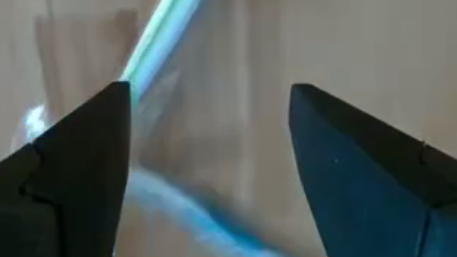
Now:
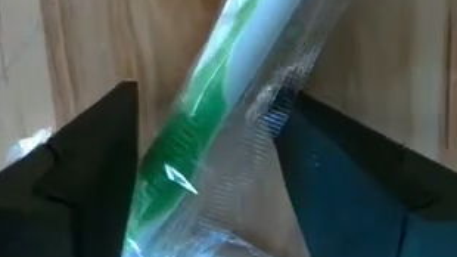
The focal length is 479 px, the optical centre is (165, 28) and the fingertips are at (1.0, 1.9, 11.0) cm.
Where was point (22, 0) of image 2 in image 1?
[28, 35]
